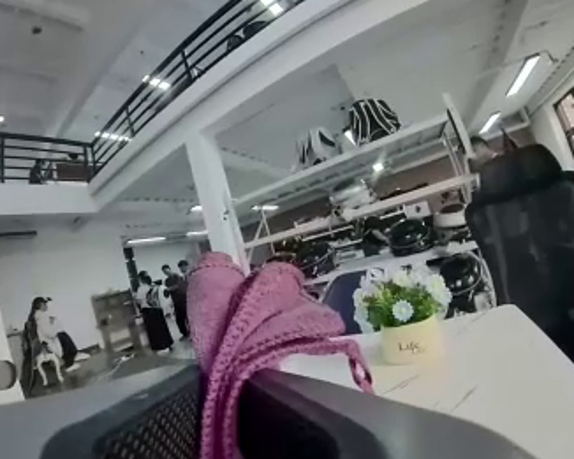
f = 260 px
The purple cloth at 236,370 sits 0.09 m from the camera.
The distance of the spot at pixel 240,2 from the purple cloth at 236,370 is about 3.40 m.
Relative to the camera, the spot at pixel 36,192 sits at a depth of 2.65 m.
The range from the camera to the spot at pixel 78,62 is 3.44 m.
